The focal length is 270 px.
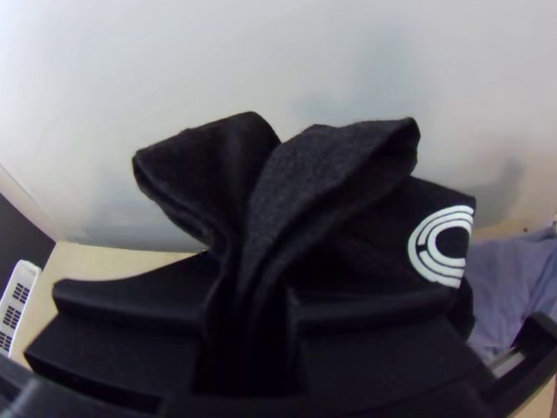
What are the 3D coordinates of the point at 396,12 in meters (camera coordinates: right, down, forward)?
(0.136, -0.205, 0.209)

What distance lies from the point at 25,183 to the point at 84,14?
89.4 cm

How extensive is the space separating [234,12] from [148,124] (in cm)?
23.9

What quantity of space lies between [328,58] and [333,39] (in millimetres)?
26

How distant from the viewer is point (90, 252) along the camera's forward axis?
566 mm

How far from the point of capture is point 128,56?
0.920 feet

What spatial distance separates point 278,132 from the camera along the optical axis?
0.370 m

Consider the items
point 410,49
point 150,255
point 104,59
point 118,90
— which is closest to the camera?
point 410,49

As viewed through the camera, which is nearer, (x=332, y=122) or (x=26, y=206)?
(x=332, y=122)

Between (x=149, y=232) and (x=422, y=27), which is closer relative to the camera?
(x=422, y=27)

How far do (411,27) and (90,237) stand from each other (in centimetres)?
120.9

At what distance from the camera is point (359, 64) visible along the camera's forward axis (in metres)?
0.270

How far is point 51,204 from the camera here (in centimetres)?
76.8

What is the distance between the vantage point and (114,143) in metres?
0.430

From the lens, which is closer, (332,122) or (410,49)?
(410,49)

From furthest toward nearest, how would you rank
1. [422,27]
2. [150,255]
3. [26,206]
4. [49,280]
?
[26,206] > [49,280] > [150,255] > [422,27]

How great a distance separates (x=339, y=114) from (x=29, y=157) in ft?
2.833

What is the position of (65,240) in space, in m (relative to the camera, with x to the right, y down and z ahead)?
(-1.176, 0.219, 1.131)

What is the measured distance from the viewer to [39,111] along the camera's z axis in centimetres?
37.5

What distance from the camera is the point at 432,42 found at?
22.6 centimetres

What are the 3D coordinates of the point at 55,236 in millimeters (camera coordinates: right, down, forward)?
(-1331, 217, 1184)

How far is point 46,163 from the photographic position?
539 millimetres

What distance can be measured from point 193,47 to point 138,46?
0.274 ft
